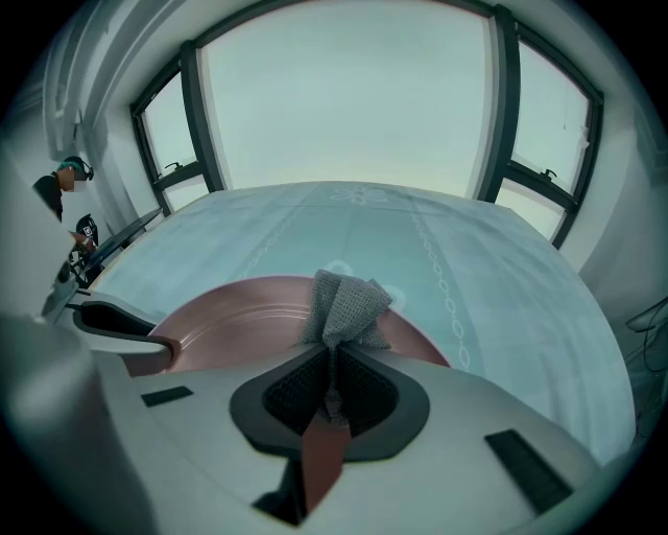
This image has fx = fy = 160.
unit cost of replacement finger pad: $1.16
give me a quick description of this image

A gripper with dark fingers holds a grey textured cloth by a pink plate on a table with a pale blue-green covering, with windows behind and a person wearing a cap at the left.

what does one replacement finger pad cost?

One replacement finger pad costs $1.16.

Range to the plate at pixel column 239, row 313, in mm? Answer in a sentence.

The distance from the camera to the plate at pixel column 239, row 313 comes out to 133 mm.

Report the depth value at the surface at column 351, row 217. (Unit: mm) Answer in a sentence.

The camera sees the surface at column 351, row 217 at a depth of 297 mm.

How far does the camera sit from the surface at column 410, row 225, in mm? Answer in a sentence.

The range from the camera to the surface at column 410, row 225 is 270 mm.

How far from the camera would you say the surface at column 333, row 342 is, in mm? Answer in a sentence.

From the look of it, the surface at column 333, row 342 is 102 mm from the camera.

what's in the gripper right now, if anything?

a grey textured cloth

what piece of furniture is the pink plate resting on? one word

Table

